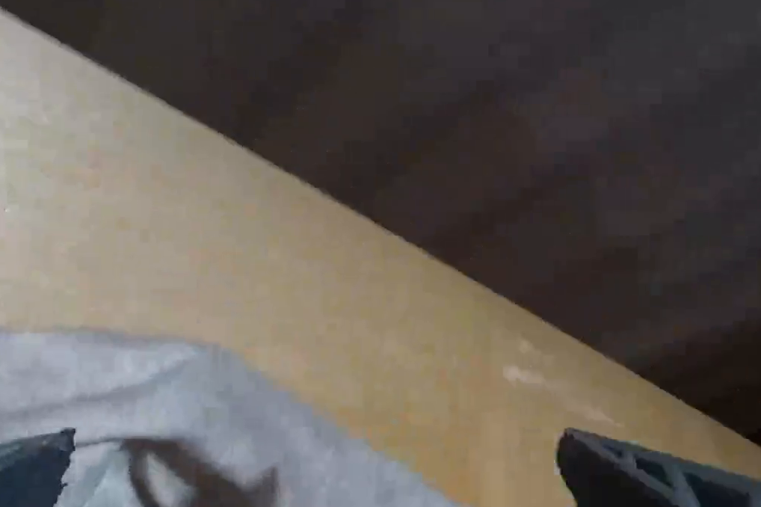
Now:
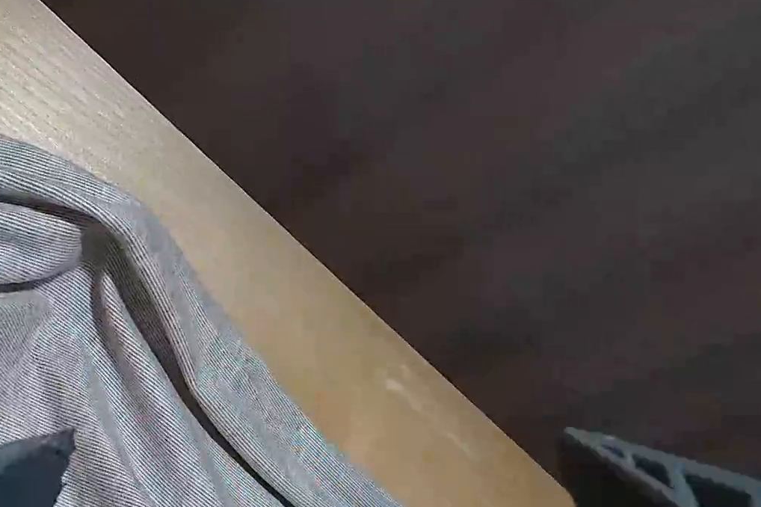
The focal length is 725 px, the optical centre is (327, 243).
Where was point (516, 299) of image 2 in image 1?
[566, 143]
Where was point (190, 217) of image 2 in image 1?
[229, 246]
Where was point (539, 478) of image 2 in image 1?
[667, 414]
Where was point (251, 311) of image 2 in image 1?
[334, 353]
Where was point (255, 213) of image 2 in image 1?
[307, 202]
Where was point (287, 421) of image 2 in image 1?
out of view
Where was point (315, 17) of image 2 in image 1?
out of view
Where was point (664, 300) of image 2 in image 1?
[732, 124]
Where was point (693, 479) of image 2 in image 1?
on the gripper
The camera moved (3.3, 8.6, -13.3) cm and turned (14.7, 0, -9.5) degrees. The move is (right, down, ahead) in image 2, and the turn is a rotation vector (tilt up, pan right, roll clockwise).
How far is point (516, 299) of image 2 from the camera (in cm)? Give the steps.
In image 1: (566, 143)
Lens distortion: small
With the camera's turn undone = (566, 143) rotated by (-14.7, 0, 9.5) degrees = (565, 370)
Parallax in y = 370 - 299 = 71 px
Pixels from centre = 370 - 243 = 127 px
Depth = (focal length * move down - pixels from centre * move ahead) / parallax = (725 * 8.6 - 127 * (-13.3)) / 71 = (6235 - (-1689.1)) / 71 = 7924.1 / 71 = 111.6 cm
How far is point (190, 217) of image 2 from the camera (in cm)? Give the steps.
In image 1: (229, 246)
Lens distortion: small
With the camera's turn undone = (229, 246) rotated by (-14.7, 0, 9.5) degrees = (211, 418)
Parallax in y = 418 - 217 = 201 px
Pixels from centre = 418 - 243 = 175 px
Depth = (focal length * move down - pixels from centre * move ahead) / parallax = (725 * 8.6 - 175 * (-13.3)) / 201 = (6235 - (-2327.5)) / 201 = 8562.5 / 201 = 42.6 cm
